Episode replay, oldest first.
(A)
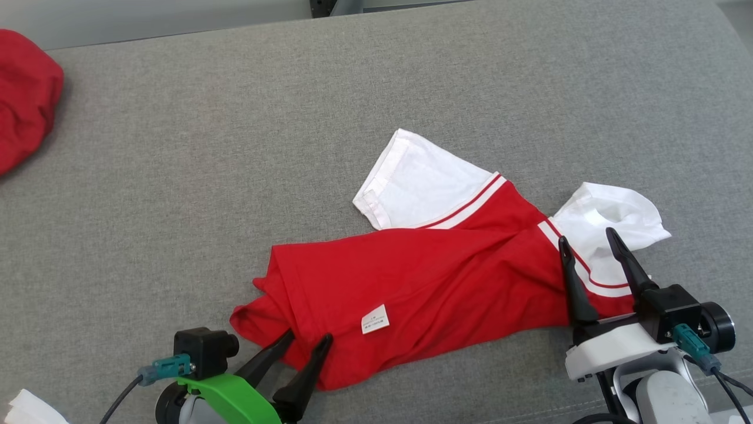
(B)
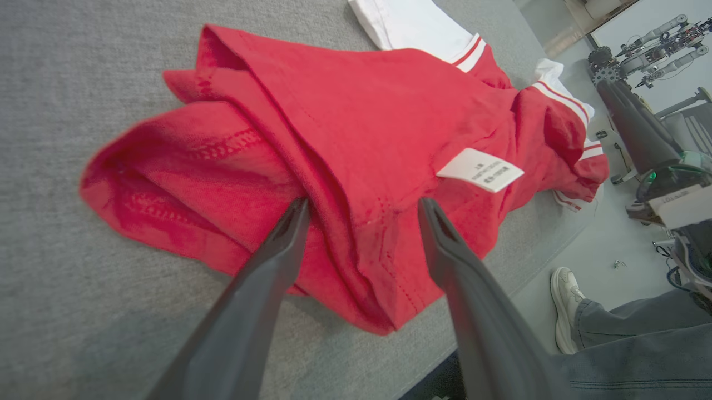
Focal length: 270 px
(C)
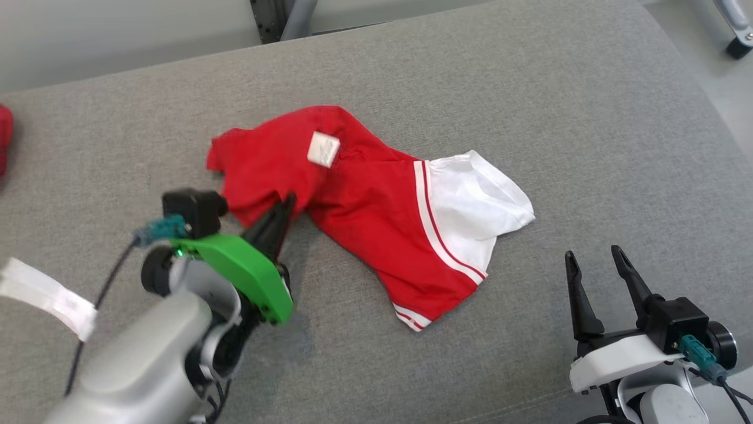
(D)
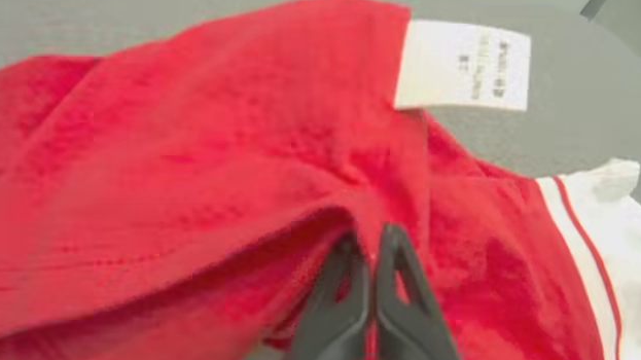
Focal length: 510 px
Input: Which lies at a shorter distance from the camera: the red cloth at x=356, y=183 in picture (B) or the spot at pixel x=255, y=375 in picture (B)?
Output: spot at pixel x=255, y=375 in picture (B)
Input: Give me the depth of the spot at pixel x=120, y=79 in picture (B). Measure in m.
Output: 0.103
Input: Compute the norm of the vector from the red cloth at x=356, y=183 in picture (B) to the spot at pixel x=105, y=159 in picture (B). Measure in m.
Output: 0.083
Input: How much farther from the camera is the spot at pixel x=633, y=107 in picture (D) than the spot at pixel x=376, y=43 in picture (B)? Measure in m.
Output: 0.231
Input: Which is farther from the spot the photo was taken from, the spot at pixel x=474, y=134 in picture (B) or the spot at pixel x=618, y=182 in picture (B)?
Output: spot at pixel x=618, y=182 in picture (B)
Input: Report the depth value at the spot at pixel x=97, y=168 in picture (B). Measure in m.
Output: 0.085
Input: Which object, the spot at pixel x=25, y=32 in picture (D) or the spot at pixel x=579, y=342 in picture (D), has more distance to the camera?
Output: spot at pixel x=25, y=32 in picture (D)
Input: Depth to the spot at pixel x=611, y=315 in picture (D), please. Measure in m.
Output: 0.197
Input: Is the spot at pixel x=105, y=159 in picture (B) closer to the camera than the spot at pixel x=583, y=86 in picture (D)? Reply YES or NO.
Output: YES
